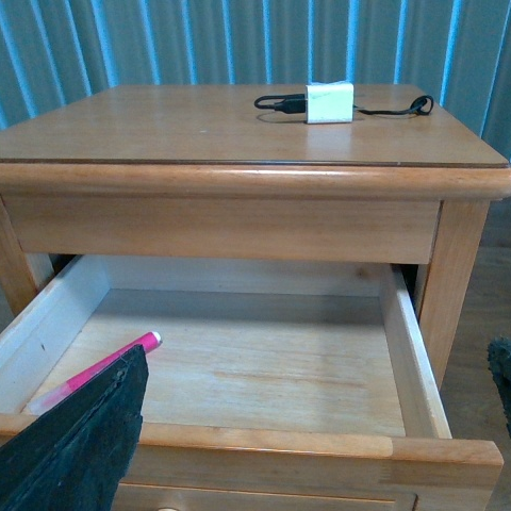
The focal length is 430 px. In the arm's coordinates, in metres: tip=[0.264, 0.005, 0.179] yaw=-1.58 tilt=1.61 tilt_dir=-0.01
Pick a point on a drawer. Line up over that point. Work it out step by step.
Drawer: at (257, 439)
Going straight down, the gripper lands: below the picture
Offset right in the picture ≈ -0.024 m
Offset up in the picture ≈ 0.080 m
Picture right, in the arm's axes = (cos(yaw), sin(yaw)) = (cos(-1.58), sin(-1.58)) = (-0.009, -1.000)
Picture up, in the arm's axes = (-sin(yaw), cos(yaw)) = (1.000, -0.009)
Move = offset right · picture right + offset up · picture up = -0.024 · (-0.009, -1.000) + 0.080 · (1.000, -0.009) = (0.080, 0.023) m
Goal = tip + move = (0.264, 0.005) + (0.080, 0.023) = (0.344, 0.028) m
Distance to move = √(0.080² + 0.023²) = 0.083 m
Lined up to begin with (within 0.02 m)? 0.083 ≥ 0.02, so no
